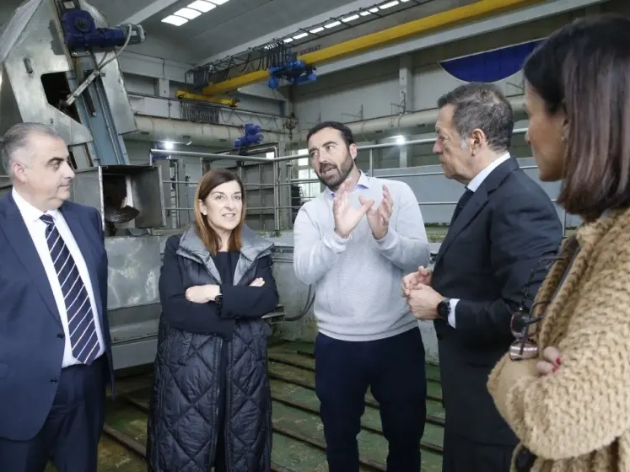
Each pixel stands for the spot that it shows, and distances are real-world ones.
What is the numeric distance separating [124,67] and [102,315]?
10.7 metres

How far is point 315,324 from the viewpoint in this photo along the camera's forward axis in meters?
4.93

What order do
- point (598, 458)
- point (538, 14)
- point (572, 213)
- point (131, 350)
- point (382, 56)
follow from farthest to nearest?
point (382, 56) → point (538, 14) → point (131, 350) → point (572, 213) → point (598, 458)

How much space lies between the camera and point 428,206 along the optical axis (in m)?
6.29

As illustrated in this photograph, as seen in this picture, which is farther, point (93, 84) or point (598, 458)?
point (93, 84)

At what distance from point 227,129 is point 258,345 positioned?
1051cm

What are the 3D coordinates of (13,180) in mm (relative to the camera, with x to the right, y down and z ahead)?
(-1043, -191, 1672)

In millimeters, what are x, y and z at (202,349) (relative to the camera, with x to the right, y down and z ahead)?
(-407, 411, 1760)

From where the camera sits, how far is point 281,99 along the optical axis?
13.8 m

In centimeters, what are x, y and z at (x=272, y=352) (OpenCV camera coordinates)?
(-41, 114, 473)

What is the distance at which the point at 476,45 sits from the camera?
9.86m

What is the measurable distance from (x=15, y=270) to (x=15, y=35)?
2886mm

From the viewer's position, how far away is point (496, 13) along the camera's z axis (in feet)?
24.8

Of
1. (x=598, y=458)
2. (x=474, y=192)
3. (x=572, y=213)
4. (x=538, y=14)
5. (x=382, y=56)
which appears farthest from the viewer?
(x=382, y=56)

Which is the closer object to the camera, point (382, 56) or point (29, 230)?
point (29, 230)

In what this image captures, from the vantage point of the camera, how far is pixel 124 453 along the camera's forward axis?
273 cm

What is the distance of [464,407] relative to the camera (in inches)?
54.2

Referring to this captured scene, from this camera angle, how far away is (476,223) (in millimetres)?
1376

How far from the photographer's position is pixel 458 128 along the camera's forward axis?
57.7 inches

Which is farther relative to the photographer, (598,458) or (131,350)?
(131,350)

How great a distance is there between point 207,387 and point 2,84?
10.1 ft

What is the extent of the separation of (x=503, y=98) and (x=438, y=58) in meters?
9.98

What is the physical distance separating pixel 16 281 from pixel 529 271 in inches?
59.9
